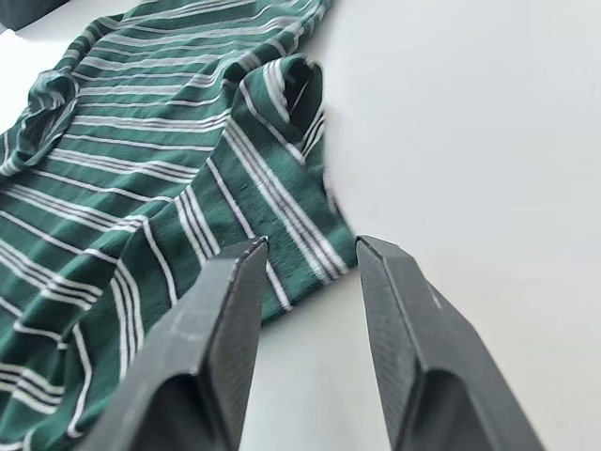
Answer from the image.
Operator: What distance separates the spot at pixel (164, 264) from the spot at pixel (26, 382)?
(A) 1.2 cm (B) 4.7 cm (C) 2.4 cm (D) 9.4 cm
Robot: D
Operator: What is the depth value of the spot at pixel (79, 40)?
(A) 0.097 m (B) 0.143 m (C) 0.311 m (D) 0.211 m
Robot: C
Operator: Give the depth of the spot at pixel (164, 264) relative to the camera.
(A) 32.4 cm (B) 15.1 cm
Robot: B
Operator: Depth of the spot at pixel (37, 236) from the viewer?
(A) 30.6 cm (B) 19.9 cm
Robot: B
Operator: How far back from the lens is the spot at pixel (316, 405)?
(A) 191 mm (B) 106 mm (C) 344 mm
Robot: B
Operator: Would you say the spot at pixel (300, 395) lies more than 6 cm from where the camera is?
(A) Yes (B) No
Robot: A
